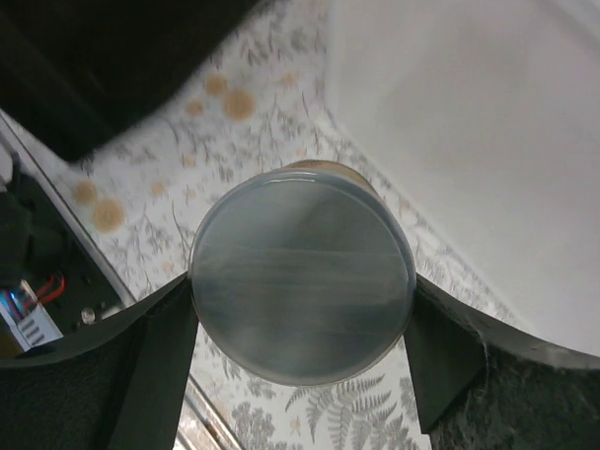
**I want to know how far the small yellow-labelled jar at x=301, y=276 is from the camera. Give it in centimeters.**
Around 12.2 cm

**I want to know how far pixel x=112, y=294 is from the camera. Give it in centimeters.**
Around 43.2 cm

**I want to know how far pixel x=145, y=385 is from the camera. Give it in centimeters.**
Around 9.1 cm

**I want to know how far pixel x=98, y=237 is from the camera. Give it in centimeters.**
Around 44.9 cm

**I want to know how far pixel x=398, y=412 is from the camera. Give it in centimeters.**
Around 40.6 cm

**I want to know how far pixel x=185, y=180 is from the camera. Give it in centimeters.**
Around 45.6 cm

